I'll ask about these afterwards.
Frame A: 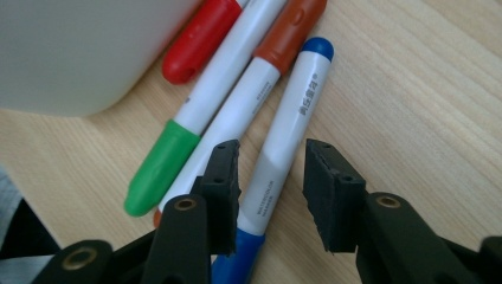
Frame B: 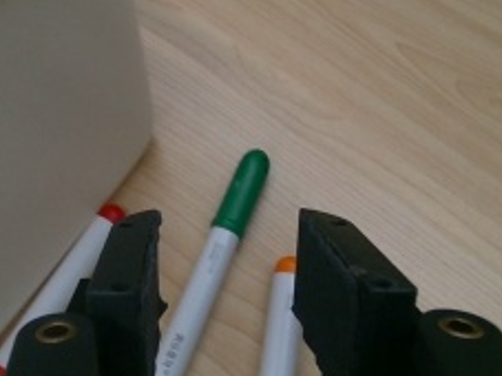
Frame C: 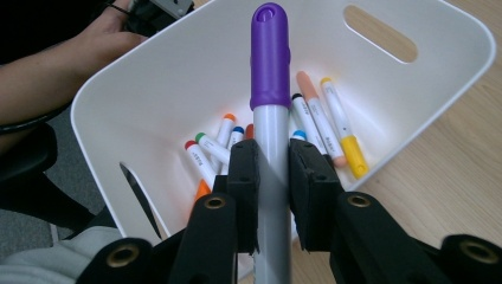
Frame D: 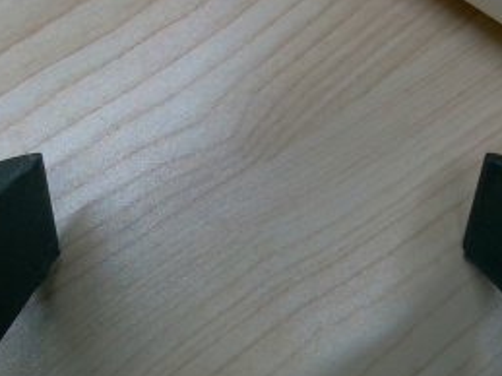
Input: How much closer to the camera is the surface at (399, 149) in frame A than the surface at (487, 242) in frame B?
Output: 12.9 centimetres
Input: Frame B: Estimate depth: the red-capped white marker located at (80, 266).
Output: around 21.4 centimetres
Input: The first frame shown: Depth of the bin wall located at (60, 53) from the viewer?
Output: around 8.5 centimetres
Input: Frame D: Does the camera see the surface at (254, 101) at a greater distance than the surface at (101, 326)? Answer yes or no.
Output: yes
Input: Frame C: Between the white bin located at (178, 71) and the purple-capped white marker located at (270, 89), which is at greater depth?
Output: the white bin
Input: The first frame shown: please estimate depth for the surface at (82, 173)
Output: around 13.3 centimetres
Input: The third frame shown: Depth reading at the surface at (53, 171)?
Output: around 105.1 centimetres
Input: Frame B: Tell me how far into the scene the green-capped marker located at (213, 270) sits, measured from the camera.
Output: around 21.7 centimetres
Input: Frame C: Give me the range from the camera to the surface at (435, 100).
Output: around 22.5 centimetres
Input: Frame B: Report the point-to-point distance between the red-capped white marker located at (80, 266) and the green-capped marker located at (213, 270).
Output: around 6.2 centimetres
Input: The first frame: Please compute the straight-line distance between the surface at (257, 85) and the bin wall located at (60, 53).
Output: around 7.1 centimetres
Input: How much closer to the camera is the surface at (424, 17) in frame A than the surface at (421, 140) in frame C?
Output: 17.0 centimetres
